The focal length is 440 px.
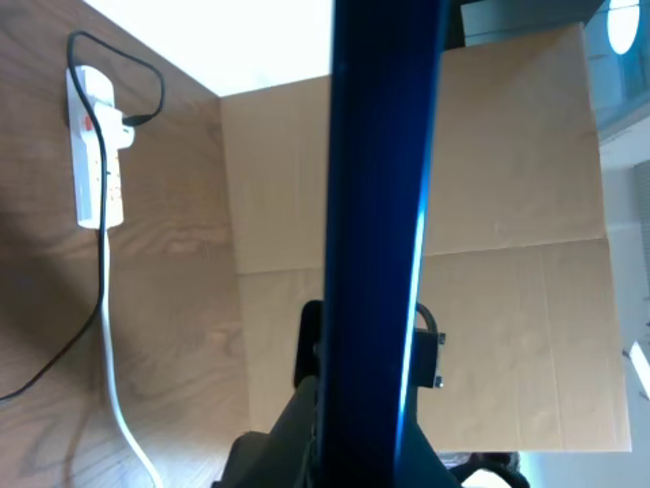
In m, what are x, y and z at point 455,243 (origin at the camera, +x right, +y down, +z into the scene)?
(0.268, -0.002, 0.893)

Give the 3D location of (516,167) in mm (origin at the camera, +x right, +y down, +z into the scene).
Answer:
(375, -150, 845)

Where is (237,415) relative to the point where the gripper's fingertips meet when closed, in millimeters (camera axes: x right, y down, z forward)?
(-192, 339, 868)

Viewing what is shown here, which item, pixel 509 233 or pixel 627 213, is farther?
pixel 627 213

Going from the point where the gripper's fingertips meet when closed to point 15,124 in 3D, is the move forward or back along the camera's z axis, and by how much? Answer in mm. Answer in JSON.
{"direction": "forward", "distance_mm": 392}

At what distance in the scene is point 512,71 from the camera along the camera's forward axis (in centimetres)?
83.6

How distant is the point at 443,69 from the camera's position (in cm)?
87.5

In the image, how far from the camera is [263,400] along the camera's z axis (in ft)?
3.367

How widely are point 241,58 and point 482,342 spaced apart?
739 millimetres

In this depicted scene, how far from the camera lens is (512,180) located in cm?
85.0

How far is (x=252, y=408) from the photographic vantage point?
1.032 metres

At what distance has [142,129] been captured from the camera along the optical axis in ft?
2.369

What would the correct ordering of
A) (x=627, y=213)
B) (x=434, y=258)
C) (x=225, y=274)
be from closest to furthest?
(x=434, y=258), (x=225, y=274), (x=627, y=213)

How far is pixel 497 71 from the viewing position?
84.4 centimetres

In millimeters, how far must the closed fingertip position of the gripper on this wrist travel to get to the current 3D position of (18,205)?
515

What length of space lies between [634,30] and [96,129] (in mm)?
3427

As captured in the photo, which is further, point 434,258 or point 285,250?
point 285,250

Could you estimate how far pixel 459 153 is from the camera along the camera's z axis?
0.876 metres

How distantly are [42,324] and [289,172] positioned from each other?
0.598 meters

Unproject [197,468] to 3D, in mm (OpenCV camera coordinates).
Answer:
(-224, 394, 776)

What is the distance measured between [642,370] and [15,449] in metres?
3.422

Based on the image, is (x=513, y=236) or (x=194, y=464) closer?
(x=194, y=464)

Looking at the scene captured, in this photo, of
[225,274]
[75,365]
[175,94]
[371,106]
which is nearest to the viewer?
[371,106]

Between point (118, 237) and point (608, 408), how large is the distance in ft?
3.026

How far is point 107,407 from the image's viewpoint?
58.2 cm

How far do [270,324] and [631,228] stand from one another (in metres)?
3.061

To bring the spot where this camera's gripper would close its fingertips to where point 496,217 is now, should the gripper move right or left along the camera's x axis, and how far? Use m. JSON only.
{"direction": "right", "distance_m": 0.340}
